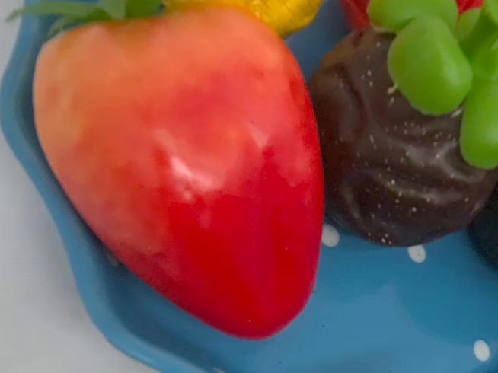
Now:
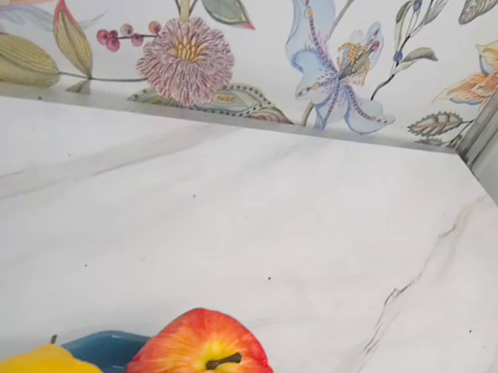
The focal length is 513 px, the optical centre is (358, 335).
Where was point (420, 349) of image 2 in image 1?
out of view
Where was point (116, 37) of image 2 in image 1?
out of view
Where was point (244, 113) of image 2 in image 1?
out of view
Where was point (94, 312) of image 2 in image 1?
out of view
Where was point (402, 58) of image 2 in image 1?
out of view
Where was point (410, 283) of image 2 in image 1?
out of view
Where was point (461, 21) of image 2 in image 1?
out of view
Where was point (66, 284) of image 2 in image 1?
out of view
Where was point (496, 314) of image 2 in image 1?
out of view
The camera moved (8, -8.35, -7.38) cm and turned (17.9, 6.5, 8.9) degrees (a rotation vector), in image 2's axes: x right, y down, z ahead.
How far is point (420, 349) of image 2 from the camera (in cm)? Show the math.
In image 1: out of view, so can't triangulate
Depth by eye ≈ 45.8 cm
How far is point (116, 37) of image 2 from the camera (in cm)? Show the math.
In image 1: out of view, so can't triangulate
Depth by eye ≈ 43.9 cm
